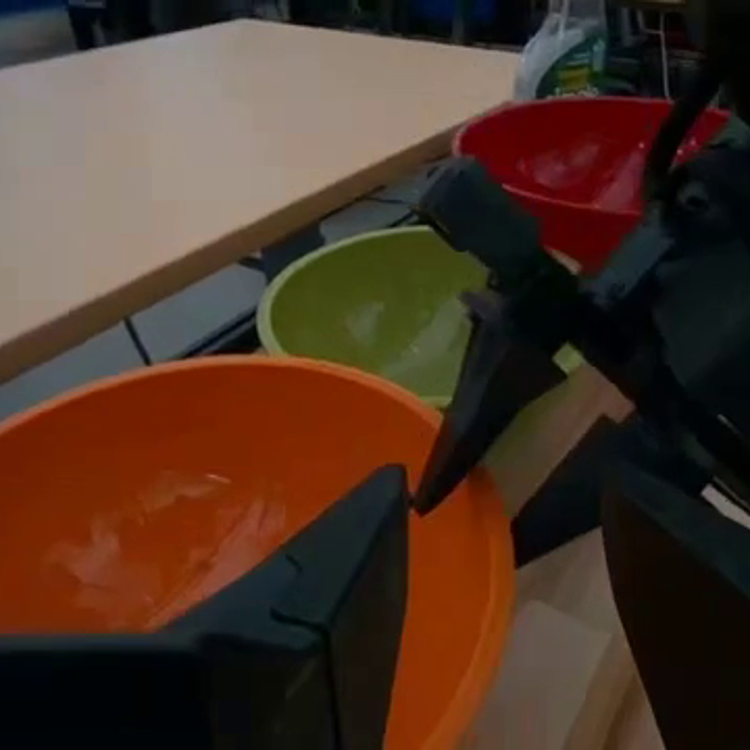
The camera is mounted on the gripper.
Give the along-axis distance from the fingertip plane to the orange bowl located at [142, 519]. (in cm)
Roughly 15.8 centimetres
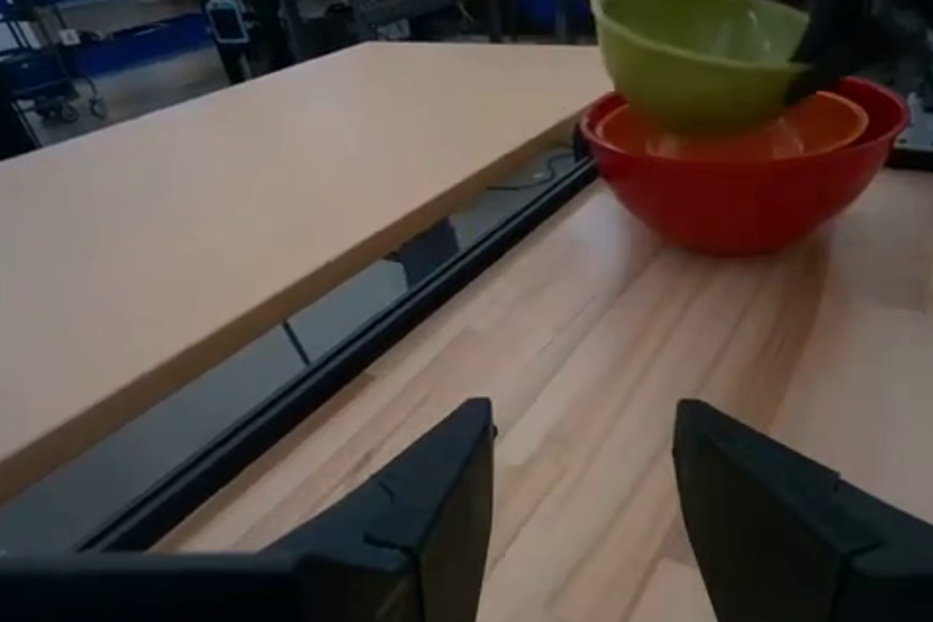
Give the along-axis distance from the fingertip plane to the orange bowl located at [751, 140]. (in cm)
Roughly 38.6 centimetres
